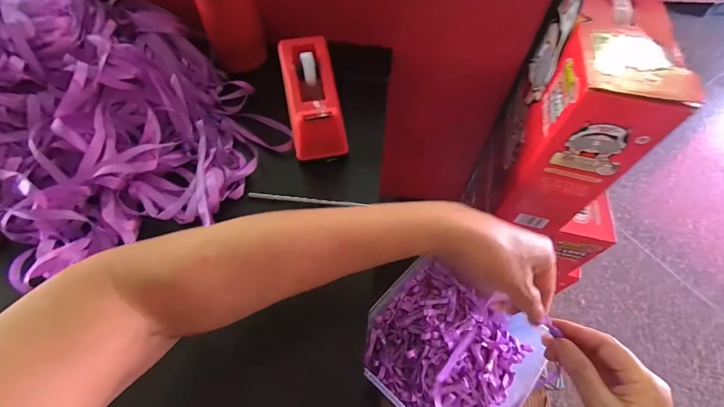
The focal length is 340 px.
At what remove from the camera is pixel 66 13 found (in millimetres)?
413

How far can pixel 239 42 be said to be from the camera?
471 mm

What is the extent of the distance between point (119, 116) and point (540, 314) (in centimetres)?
49.6

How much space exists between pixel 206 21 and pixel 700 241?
5.746 feet

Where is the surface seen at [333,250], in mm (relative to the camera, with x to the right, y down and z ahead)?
(-19, 32, 230)

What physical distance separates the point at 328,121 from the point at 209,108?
0.605 feet

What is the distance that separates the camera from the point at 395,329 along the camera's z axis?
0.696m

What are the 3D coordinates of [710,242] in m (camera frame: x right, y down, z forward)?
(1.341, 0.152, 1.286)

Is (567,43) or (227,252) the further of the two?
(567,43)

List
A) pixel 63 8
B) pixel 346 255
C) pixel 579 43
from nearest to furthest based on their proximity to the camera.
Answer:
pixel 346 255
pixel 579 43
pixel 63 8

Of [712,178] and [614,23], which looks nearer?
[614,23]

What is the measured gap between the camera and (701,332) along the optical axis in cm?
108.7

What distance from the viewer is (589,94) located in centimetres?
33.2

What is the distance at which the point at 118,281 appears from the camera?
0.625 feet

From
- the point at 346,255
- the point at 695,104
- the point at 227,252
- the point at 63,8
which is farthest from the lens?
the point at 63,8

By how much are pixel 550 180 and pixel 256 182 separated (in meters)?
0.371

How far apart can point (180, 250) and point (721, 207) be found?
77.06 inches

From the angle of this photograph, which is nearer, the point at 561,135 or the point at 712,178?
the point at 561,135

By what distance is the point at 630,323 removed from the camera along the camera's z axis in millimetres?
1066

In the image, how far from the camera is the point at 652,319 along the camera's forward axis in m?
1.090

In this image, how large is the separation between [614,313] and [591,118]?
1.053 meters

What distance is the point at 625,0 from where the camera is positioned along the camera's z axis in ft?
1.343

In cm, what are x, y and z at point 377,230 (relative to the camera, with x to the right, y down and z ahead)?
(1.1, 1.9, 23.4)
